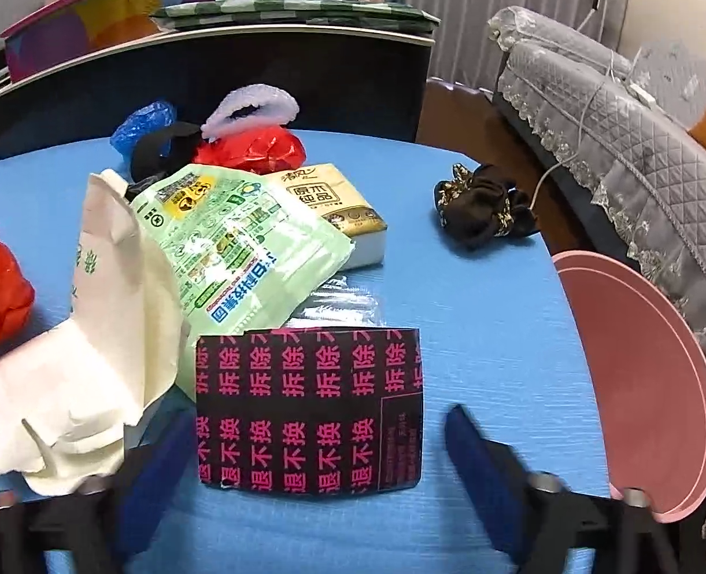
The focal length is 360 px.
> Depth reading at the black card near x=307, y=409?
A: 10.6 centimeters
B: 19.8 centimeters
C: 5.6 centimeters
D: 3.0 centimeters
A
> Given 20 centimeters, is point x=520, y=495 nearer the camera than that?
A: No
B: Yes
B
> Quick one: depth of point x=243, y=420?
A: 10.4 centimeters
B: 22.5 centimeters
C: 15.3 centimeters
A
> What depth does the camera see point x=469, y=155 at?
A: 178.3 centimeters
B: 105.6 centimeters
B
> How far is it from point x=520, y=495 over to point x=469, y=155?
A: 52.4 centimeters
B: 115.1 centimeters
B
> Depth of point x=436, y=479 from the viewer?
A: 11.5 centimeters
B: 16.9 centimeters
A
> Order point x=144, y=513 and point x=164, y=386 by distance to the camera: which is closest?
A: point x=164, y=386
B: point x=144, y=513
B
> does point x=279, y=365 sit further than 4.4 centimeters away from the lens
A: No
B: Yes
B
